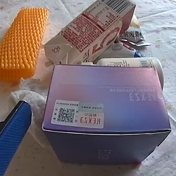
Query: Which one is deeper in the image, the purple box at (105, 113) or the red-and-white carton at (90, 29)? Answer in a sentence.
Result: Between the red-and-white carton at (90, 29) and the purple box at (105, 113), the greater distance from the camera belongs to the red-and-white carton.
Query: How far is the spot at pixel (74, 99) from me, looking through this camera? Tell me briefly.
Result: The spot at pixel (74, 99) sits 115 millimetres from the camera.
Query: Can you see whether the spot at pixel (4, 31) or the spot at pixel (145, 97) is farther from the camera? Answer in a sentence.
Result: Out of the spot at pixel (4, 31) and the spot at pixel (145, 97), the one further from the camera is the spot at pixel (4, 31).
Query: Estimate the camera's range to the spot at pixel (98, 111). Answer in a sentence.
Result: The image puts the spot at pixel (98, 111) at a depth of 110 millimetres.
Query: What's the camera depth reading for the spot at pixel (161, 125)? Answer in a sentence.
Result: The camera depth at the spot at pixel (161, 125) is 102 millimetres.
